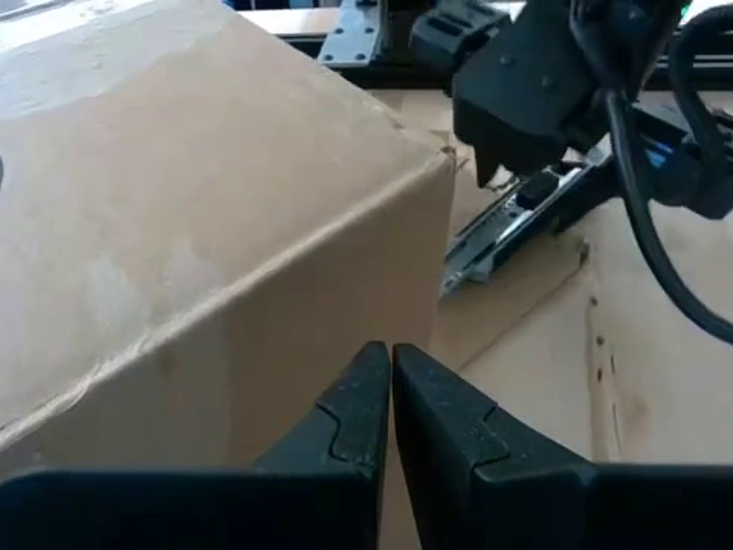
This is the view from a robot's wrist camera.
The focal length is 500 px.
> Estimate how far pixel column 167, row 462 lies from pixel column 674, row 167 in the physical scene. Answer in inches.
~9 in
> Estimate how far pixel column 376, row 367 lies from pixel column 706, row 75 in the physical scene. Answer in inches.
~19 in
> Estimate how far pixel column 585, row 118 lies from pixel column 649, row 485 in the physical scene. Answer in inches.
~8 in
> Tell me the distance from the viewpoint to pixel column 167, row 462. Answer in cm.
~11 cm
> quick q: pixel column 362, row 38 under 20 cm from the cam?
nope
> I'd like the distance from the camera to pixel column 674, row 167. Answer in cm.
~21 cm
